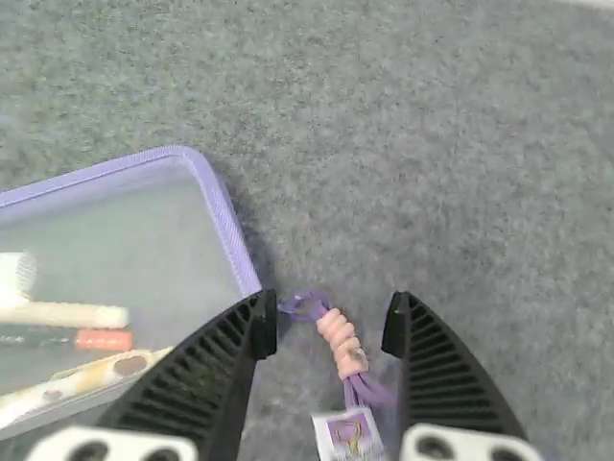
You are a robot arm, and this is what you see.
**Question:** Figure out whether the surface at x=585, y=111 or the surface at x=60, y=262 is nearer the camera. Reply in plain English.
**Answer:** The surface at x=60, y=262.

**Question:** Looking at this photo, what's the depth of the surface at x=272, y=396? Report lengths in cm. Round it. Reply in plain English.
**Answer:** Approximately 22 cm.

**Question:** Guess how far the surface at x=227, y=268 is from the lens. Report lengths in cm. Round it. Reply in plain English.
**Answer:** Depth: 25 cm.

